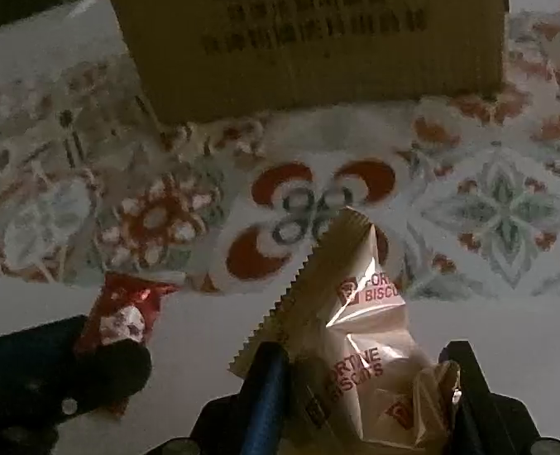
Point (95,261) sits 26.4 centimetres from the camera.
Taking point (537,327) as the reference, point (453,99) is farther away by 11.4 centimetres.
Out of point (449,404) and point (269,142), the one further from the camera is point (269,142).
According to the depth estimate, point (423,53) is 27.0 centimetres from the camera.
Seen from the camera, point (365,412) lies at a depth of 10.1 centimetres.
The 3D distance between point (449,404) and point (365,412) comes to 1.8 centimetres.
